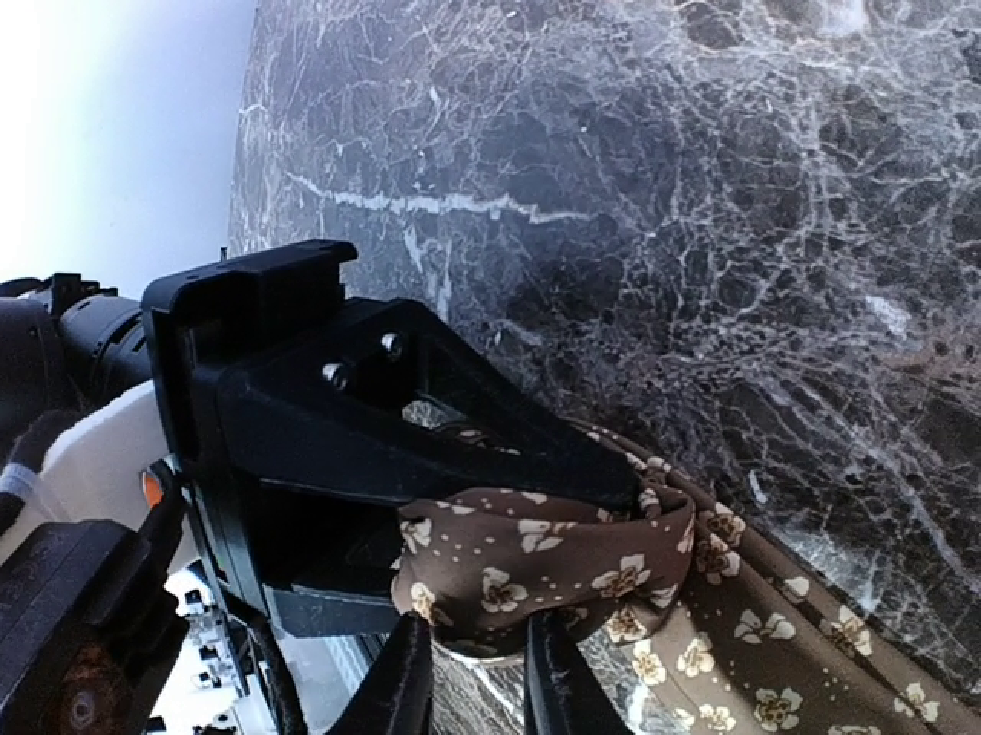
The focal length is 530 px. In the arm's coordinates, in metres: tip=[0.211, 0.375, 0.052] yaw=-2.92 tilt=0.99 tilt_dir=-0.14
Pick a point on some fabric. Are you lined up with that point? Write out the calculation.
Fabric: pixel (747, 650)
Where the gripper would land if lowered straight down: (478, 634)
Offset right in the image ≈ 0.038 m
Offset up in the image ≈ -0.003 m
Image right, in the arm's axes = (cos(yaw), sin(yaw)) = (cos(-2.92), sin(-2.92)) = (-0.976, -0.220)
Image up, in the arm's axes = (-sin(yaw), cos(yaw)) = (0.220, -0.976)
Move = offset right × image right + offset up × image up = 0.038 × (-0.976, -0.220) + (-0.003) × (0.220, -0.976) = (-0.038, -0.005) m
Target = tip + move = (0.211, 0.375) + (-0.038, -0.005) = (0.173, 0.370) m
Distance to move = √((-0.038)² + (-0.005)²) = 0.038 m
Lined up (within 0.02 m)? 0.038 ≥ 0.02, so no
